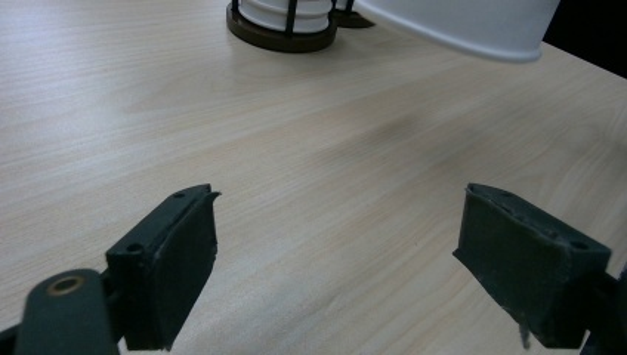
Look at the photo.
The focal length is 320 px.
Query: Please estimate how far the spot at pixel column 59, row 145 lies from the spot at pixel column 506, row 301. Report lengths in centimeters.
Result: 20.9 centimeters
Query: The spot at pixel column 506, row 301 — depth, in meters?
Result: Around 0.078 meters.
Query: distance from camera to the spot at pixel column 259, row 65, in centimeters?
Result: About 26.1 centimeters.
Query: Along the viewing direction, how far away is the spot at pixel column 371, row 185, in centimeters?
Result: About 19.0 centimeters.
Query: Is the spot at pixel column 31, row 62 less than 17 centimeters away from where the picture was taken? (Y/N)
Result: N
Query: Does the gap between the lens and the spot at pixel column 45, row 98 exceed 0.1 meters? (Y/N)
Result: Y
